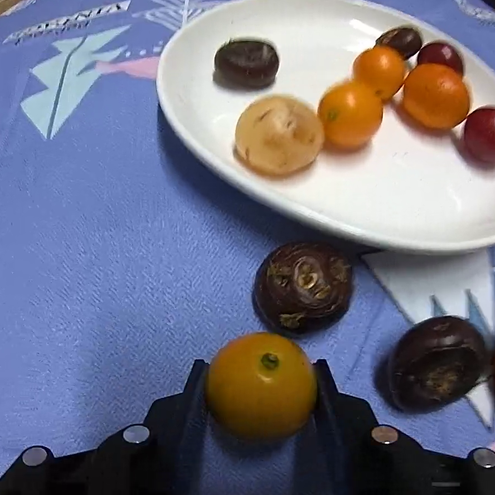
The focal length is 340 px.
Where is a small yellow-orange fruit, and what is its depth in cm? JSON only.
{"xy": [261, 386], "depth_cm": 9.2}
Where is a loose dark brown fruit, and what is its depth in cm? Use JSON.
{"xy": [304, 287], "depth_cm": 13.2}
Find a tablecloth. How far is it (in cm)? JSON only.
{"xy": [13, 265], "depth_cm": 15.2}
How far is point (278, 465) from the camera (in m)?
0.125
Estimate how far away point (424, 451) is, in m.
0.068
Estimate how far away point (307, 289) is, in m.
0.132
